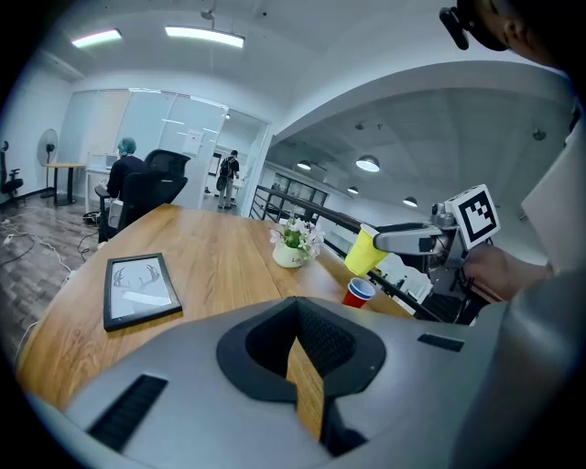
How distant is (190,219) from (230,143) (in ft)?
13.18

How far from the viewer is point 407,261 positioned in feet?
0.67

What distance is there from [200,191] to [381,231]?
3.21 metres

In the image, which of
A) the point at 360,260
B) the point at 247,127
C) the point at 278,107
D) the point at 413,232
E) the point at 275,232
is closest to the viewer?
the point at 413,232

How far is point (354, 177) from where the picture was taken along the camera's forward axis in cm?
535.2

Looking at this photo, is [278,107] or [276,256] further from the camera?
[278,107]

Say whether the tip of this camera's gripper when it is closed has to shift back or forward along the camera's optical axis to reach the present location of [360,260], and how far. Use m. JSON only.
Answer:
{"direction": "forward", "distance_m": 0.118}

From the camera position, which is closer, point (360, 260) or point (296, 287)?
point (360, 260)

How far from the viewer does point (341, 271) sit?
0.62 metres

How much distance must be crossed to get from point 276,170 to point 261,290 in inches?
235.48

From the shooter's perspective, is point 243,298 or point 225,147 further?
point 225,147

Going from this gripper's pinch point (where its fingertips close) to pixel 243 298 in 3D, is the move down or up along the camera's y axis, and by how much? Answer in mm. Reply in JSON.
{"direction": "down", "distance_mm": 104}

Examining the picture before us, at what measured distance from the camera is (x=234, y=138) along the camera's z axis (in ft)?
10.63

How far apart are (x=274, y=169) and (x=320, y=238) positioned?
5881mm

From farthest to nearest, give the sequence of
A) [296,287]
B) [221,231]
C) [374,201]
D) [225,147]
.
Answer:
[374,201] → [225,147] → [221,231] → [296,287]

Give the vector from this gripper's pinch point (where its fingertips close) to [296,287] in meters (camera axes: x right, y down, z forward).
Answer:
(0.003, 0.117, 0.303)

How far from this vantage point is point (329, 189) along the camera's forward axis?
578.5cm

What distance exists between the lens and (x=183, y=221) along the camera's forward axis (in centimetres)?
55.2

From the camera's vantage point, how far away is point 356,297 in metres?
0.33

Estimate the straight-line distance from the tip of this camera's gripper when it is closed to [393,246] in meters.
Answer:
0.15

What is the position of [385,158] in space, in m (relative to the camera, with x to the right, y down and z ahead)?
(2.753, -2.231, 3.381)

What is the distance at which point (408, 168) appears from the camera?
10.398ft

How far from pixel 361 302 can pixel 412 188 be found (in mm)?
5561

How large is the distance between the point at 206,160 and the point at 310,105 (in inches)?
85.67

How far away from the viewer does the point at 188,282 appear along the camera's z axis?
0.906 feet

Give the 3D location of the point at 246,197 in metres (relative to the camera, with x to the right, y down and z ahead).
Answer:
(-1.047, -0.806, 3.015)

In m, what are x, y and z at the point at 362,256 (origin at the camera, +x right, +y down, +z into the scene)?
(0.120, 0.042, 0.223)
